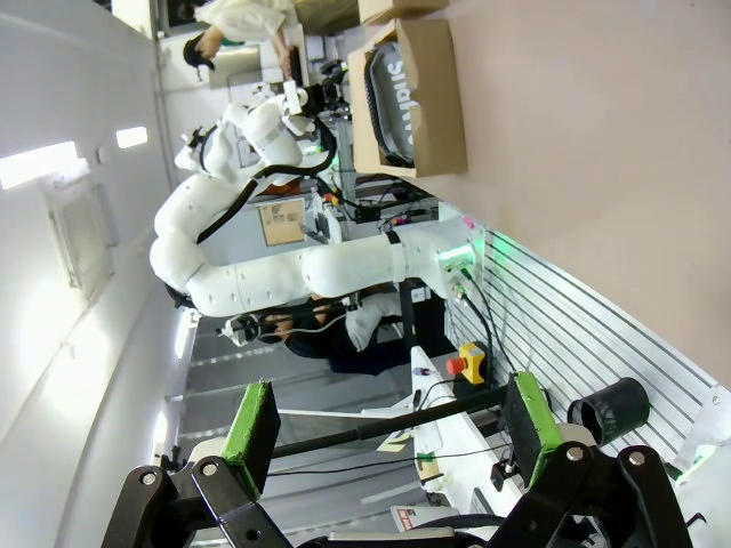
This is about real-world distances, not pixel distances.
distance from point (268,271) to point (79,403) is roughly 83 inches
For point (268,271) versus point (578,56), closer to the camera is point (578,56).
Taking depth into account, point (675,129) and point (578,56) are 5 inches apart.
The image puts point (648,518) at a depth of 3 inches.
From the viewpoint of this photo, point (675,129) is 10 inches away.
